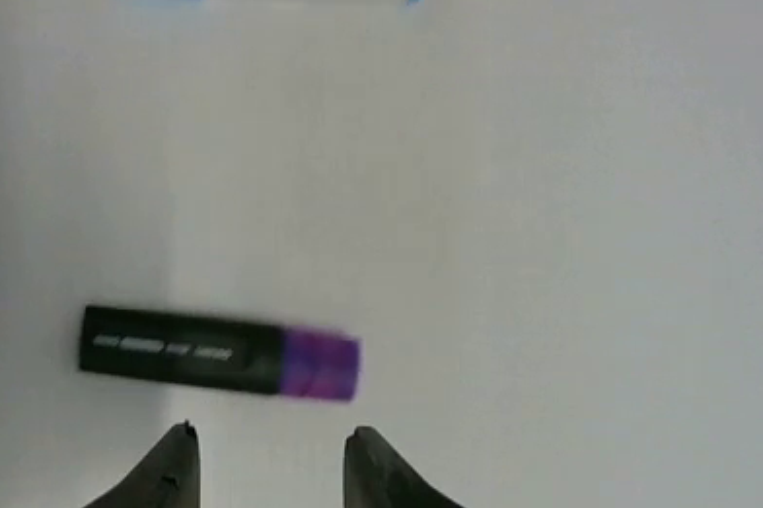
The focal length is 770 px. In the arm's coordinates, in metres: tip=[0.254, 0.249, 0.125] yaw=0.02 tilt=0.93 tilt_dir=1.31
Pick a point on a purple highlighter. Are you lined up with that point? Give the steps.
Purple highlighter: at (127, 343)
Where the gripper would land if it went straight down: (141, 402)
Offset right in the picture ≈ -0.007 m
Offset up in the picture ≈ 0.021 m
Picture right, in the arm's axes = (cos(yaw), sin(yaw)) = (cos(0.02), sin(0.02)) = (1.000, 0.020)
Picture up, in the arm's axes = (-sin(yaw), cos(yaw)) = (-0.020, 1.000)
Move = offset right * picture right + offset up * picture up = -0.007 * (1.000, 0.020) + 0.021 * (-0.020, 1.000) = (-0.007, 0.021) m
Target = tip + move = (0.254, 0.249) + (-0.007, 0.021) = (0.247, 0.270) m
Length of the move = sqrt((-0.007)^2 + 0.021^2) = 0.022 m
Lined up (within 0.02 m)? 0.022 >= 0.02, so no
